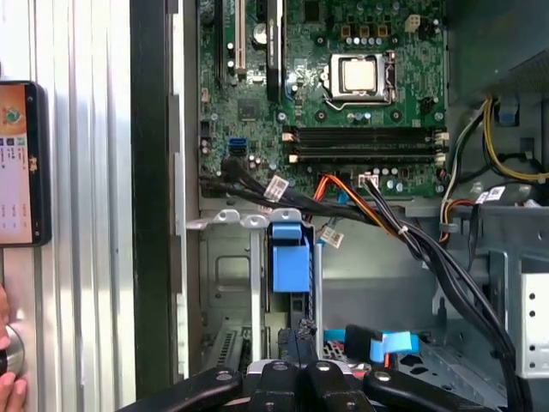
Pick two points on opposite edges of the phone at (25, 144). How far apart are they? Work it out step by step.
Actual size ≈ 16.5 cm
Endpoints: (25, 81), (25, 245)
Size in the image = 245 − 81 = 164 px
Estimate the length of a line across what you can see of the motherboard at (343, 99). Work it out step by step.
Actual size ≈ 24.4 cm
Endpoints: (200, 99), (444, 99)
Size in the image = 444 − 200 = 244 px
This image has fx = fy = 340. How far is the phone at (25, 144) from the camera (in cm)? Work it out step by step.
Distance from the camera = focal length × actual size ÷ size in the image = 340 × 16.5 ÷ 164 = 34.2 cm
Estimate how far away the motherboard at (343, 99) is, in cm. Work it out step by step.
Distance from the camera = focal length × actual size ÷ size in the image = 340 × 24.4 ÷ 244 = 34.0 cm
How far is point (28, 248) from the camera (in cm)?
35.1
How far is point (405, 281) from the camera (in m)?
0.356
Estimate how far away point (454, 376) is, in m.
0.268
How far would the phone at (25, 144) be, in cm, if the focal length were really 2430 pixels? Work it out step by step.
Distance from the camera = focal length × actual size ÷ size in the image = 2430 × 16.5 ÷ 164 = 244.5 cm
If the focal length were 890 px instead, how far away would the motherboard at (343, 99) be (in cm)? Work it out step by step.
Distance from the camera = focal length × actual size ÷ size in the image = 890 × 24.4 ÷ 244 = 89.0 cm
